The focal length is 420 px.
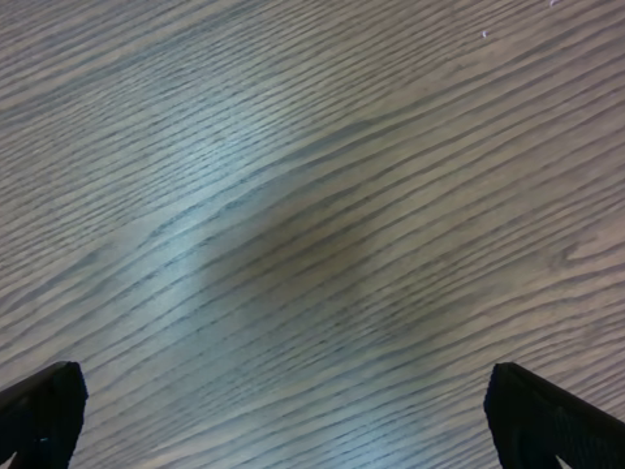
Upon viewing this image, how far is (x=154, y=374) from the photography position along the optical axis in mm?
240

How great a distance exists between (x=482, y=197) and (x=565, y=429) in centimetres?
19.6

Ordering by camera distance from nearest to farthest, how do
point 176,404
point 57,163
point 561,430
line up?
1. point 561,430
2. point 57,163
3. point 176,404

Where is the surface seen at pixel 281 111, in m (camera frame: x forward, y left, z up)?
(0.234, 0.017, 0.068)

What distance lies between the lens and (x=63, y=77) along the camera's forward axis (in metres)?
0.219

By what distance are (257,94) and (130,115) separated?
71 mm

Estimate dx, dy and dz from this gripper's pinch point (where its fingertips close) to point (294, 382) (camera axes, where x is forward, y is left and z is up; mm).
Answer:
(155, 3, -53)

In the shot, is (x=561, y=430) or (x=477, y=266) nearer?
(x=561, y=430)

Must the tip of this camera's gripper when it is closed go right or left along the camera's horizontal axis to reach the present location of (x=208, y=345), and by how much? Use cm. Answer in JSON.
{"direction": "left", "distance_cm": 5.3}

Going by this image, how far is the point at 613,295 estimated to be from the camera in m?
0.269

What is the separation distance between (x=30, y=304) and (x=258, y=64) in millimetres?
187

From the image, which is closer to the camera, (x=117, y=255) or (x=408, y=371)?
(x=117, y=255)

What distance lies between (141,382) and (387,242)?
0.541 ft

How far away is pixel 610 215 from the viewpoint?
0.863 ft

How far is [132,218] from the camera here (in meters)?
0.230

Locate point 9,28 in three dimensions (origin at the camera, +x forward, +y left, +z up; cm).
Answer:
(21.3, 16.3, 11.2)

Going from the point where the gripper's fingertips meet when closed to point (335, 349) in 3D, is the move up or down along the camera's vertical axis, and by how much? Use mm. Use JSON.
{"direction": "down", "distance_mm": 33}

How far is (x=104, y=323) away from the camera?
0.234 m

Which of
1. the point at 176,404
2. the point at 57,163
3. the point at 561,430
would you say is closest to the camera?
the point at 561,430

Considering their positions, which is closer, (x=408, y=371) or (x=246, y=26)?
(x=246, y=26)

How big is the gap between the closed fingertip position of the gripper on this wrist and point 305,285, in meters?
0.150

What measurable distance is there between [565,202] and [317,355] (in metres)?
0.171

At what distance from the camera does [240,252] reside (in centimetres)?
23.9

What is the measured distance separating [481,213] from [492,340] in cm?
7.7

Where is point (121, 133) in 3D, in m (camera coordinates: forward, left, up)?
(0.225, 0.105, 0.056)

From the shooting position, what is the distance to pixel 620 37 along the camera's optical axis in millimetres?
253

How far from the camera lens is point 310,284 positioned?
0.804ft
